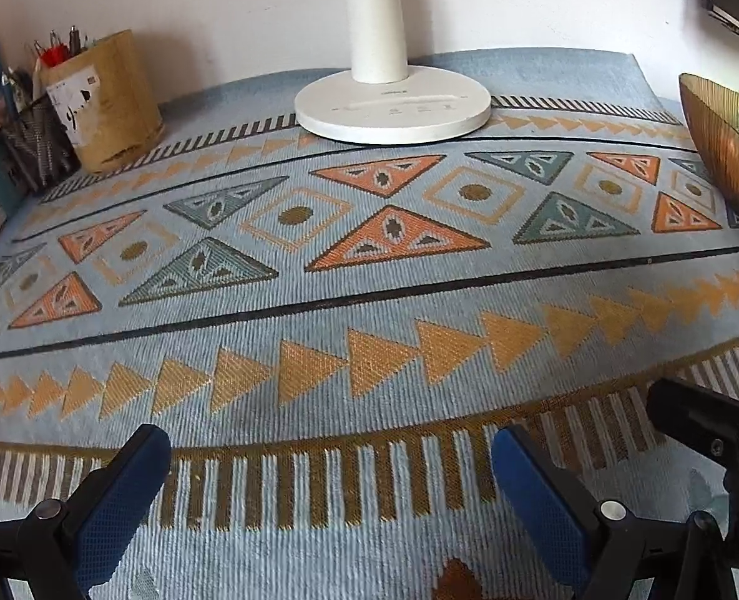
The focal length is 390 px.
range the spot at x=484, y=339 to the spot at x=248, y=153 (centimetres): 21
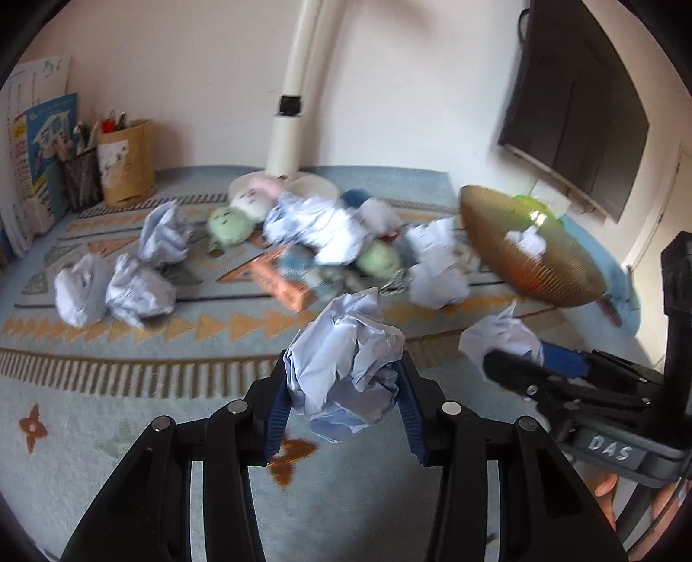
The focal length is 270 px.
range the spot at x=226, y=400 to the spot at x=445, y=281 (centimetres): 19
